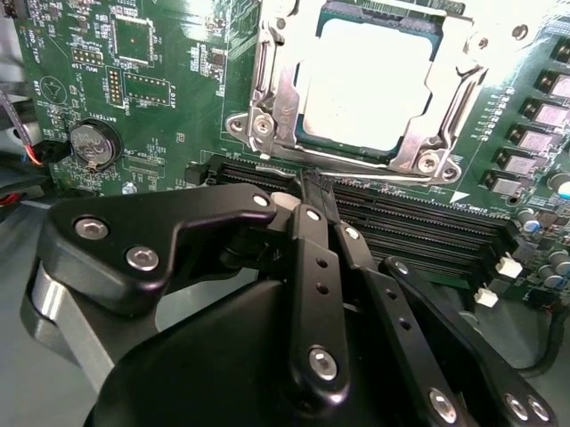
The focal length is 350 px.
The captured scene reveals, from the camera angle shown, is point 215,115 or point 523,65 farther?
point 215,115

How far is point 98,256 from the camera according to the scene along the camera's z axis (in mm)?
70

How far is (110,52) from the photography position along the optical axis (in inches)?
5.66

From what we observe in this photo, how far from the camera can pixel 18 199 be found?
17.4 cm

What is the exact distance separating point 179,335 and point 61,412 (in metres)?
0.081

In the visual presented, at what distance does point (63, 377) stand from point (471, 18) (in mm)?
185

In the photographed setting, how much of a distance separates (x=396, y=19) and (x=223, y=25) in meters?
0.062

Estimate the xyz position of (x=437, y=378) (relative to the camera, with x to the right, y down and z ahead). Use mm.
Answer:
(32, 35, 74)

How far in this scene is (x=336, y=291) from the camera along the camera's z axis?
88 mm

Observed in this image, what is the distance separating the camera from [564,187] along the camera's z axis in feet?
0.461

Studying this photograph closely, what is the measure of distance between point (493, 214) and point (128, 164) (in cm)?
17.4

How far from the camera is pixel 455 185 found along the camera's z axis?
0.154 meters

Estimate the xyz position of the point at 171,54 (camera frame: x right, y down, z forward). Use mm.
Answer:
(-45, -63, 141)

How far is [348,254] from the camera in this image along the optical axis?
11.4 centimetres

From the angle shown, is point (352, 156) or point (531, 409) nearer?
point (531, 409)

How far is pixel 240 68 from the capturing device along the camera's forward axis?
14.0cm

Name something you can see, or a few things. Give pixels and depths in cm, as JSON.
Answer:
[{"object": "cpu cover", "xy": [459, 85], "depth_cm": 12.7}]
